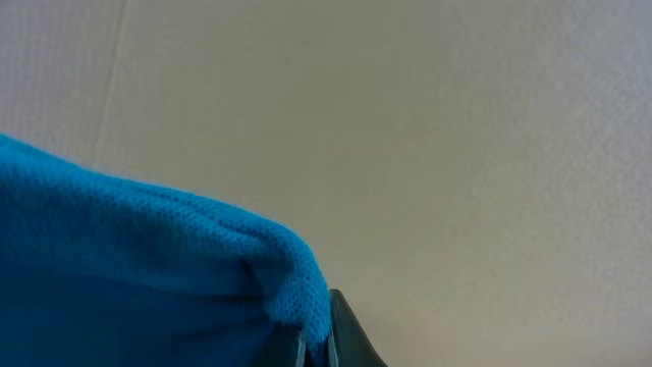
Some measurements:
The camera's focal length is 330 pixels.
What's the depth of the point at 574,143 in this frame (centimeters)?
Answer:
24.2 cm
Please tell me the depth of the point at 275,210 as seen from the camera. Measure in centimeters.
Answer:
27.4 cm
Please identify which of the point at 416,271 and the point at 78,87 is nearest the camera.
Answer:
the point at 78,87
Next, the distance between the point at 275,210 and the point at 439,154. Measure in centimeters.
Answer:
13.7 cm
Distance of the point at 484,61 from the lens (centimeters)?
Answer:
22.1 cm
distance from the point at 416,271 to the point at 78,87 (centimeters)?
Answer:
30.5 cm
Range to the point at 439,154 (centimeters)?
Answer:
24.9 cm
